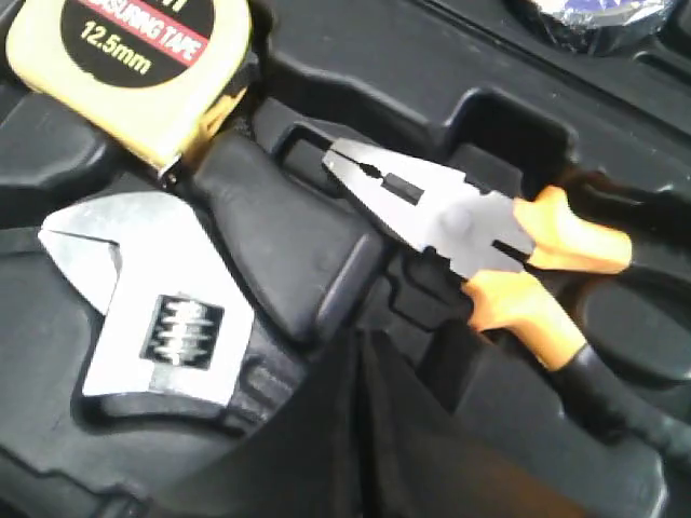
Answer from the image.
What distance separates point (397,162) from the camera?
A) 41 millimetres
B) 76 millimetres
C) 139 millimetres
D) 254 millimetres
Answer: C) 139 millimetres
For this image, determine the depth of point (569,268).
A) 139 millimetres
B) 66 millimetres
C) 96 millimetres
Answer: A) 139 millimetres
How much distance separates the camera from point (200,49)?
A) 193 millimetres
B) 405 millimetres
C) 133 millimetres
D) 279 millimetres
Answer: C) 133 millimetres
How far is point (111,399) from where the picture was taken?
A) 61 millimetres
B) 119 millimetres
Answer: B) 119 millimetres
